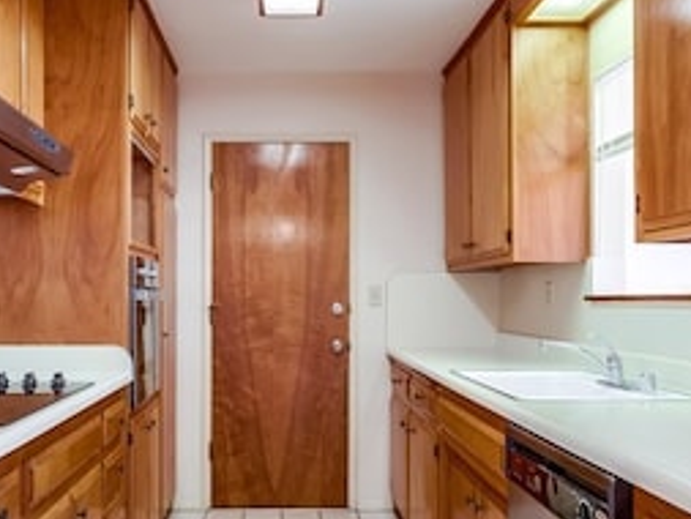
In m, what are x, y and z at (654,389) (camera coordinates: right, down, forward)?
(0.87, 0.37, 2.23)

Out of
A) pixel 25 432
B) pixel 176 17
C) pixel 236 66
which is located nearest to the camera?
pixel 25 432

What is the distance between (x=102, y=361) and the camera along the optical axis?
2.56 metres

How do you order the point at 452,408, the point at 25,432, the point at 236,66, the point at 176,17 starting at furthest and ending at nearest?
1. the point at 236,66
2. the point at 176,17
3. the point at 452,408
4. the point at 25,432

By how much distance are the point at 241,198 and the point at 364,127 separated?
0.77m

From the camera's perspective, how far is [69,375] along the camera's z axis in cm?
252

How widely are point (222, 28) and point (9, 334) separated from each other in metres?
1.64

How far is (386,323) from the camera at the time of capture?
4.05 metres

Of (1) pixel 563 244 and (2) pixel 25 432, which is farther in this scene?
(1) pixel 563 244

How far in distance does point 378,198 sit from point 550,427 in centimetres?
255

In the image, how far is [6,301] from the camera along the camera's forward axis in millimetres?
2552

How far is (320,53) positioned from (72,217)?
1665mm

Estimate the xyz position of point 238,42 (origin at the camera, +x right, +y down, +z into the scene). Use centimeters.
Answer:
(-52, -102, 351)

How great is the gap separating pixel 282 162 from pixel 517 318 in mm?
1466

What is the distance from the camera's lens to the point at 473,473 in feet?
7.78

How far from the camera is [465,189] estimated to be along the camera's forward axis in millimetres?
3607

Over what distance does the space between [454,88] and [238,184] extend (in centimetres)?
122

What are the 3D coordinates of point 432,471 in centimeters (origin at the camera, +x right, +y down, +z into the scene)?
(33, 83, 295)

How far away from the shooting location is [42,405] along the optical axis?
5.69 feet

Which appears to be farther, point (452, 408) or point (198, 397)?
point (198, 397)

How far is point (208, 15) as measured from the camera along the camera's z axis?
10.3 feet

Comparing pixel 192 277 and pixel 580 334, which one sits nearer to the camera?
pixel 580 334

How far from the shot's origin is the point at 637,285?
2.71 meters
